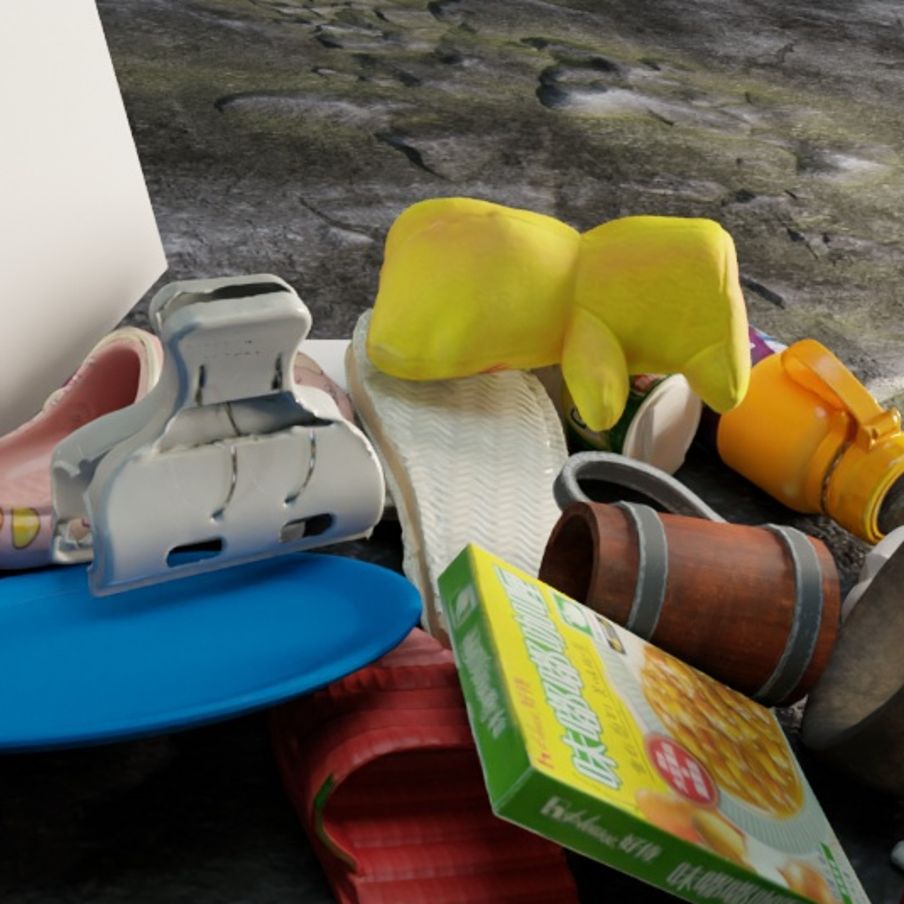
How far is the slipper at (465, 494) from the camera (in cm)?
76.1
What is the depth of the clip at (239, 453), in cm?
62.8
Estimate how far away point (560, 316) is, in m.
0.746
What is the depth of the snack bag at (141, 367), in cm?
85.2
